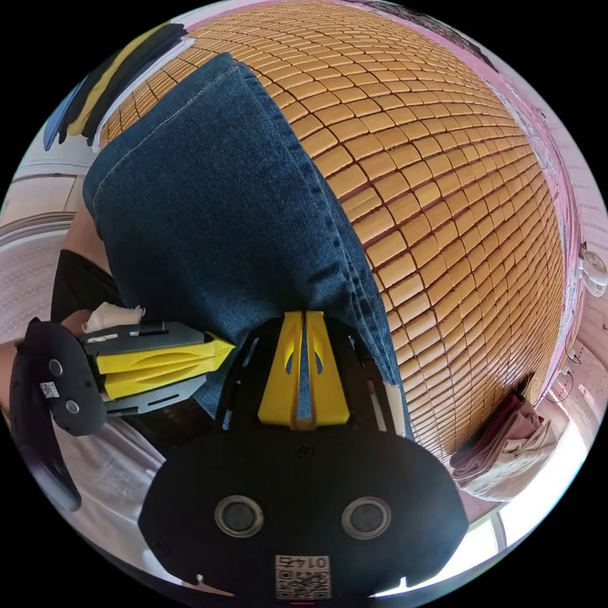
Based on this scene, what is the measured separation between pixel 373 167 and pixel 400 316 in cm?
15.3

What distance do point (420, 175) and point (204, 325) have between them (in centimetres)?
26.5

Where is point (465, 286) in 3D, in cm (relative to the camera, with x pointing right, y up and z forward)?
(19.6, 2.9, 16.5)

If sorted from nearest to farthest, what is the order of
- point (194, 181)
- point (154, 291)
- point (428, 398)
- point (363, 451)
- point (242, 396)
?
1. point (363, 451)
2. point (242, 396)
3. point (194, 181)
4. point (154, 291)
5. point (428, 398)

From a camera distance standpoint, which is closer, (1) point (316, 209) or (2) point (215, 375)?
(1) point (316, 209)

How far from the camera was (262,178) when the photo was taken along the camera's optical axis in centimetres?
11.0

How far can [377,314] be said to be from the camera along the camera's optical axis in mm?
153

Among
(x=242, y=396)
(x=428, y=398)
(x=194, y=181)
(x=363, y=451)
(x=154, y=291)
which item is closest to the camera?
(x=363, y=451)

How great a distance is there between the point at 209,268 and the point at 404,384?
0.813 feet

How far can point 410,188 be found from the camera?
13.7 centimetres

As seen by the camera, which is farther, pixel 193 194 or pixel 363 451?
pixel 193 194

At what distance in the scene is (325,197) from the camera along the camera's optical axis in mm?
121

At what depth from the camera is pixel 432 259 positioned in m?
0.157

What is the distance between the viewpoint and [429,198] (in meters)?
0.139

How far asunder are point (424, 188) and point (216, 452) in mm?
249

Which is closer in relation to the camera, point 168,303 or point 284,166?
point 284,166

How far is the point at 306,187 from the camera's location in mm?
116

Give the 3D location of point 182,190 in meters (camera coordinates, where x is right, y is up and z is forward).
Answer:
(-0.104, 0.100, 0.108)

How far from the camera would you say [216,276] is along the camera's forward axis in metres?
0.135

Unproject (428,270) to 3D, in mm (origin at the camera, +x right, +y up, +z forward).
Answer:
(130, 42, 160)

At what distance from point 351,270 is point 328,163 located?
10.5 cm

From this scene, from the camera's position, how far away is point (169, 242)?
0.122 meters

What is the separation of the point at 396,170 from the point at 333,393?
201 mm
